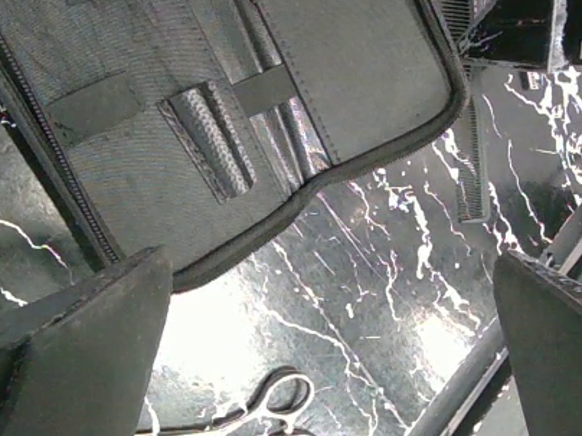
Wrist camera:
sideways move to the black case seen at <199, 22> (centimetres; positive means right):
-6.4
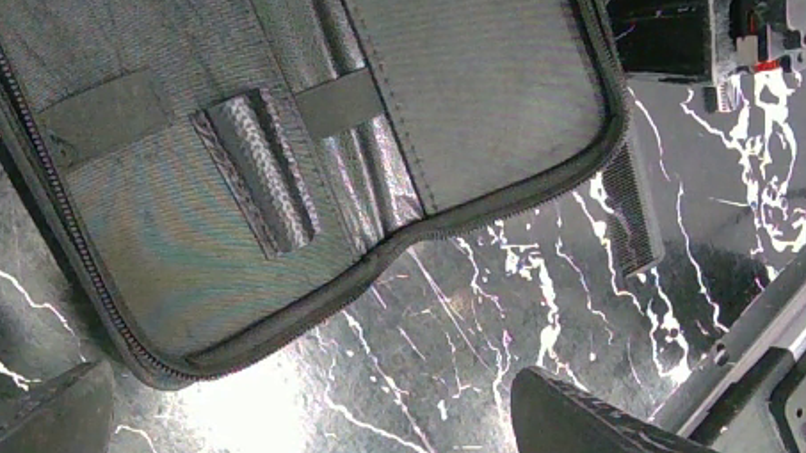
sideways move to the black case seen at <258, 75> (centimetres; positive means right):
-1.9
